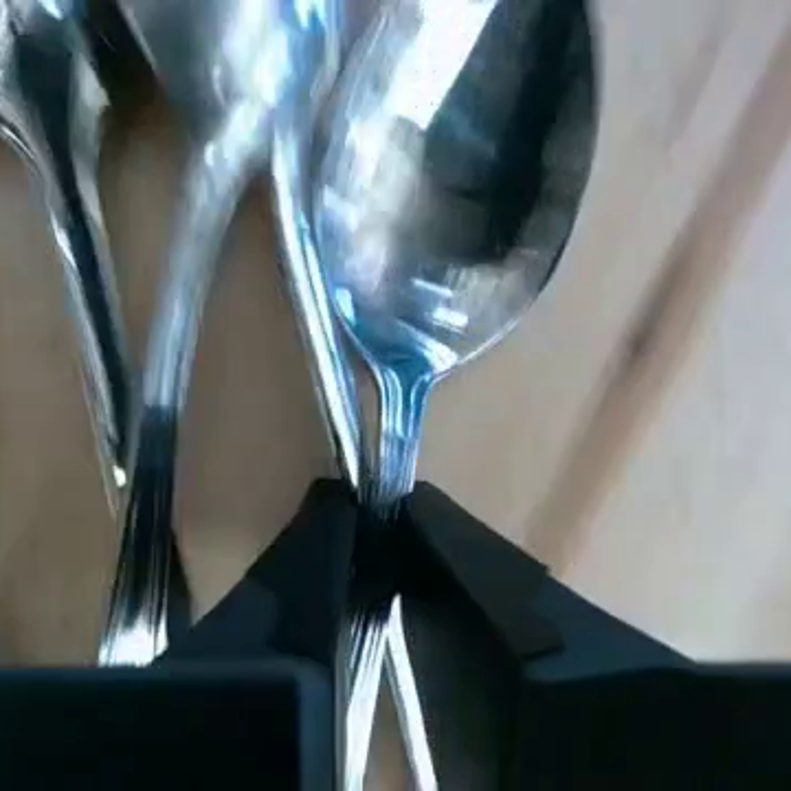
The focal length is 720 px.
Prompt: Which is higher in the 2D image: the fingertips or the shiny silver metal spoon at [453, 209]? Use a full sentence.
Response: The shiny silver metal spoon at [453, 209] is higher in the 2D image.

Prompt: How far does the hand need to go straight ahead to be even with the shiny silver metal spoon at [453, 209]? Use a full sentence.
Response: The shiny silver metal spoon at [453, 209] lies ahead of the gripper tips, along the gripper axis, by 0.7 centimetres.

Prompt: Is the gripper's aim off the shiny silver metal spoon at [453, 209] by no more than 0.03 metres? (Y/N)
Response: N

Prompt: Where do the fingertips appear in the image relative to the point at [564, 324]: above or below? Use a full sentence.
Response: The fingertips appear below the point at [564, 324] in the image.

